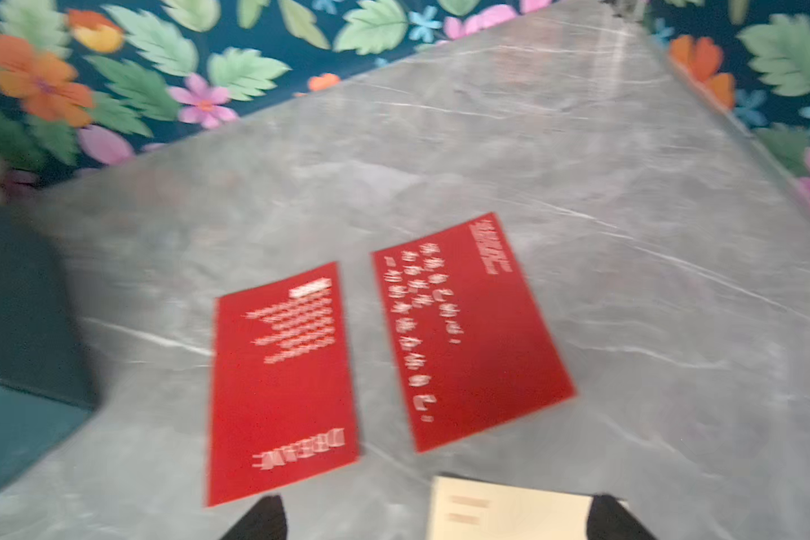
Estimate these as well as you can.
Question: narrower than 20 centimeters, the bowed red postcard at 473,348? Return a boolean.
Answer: True

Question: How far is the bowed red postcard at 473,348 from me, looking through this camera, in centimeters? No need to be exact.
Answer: 25 centimeters

